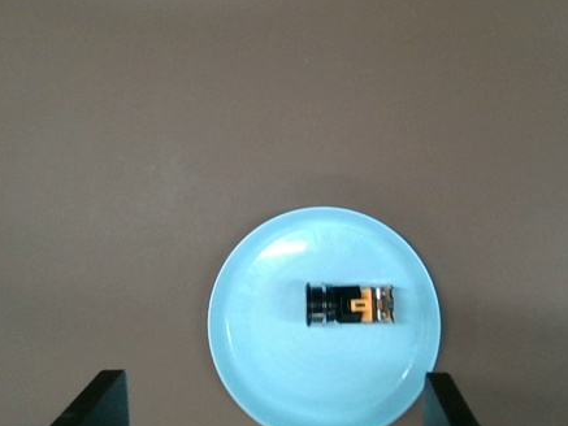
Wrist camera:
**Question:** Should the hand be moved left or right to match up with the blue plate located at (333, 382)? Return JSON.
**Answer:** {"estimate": "right"}

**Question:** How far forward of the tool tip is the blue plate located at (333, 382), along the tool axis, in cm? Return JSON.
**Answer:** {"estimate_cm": 23.6}

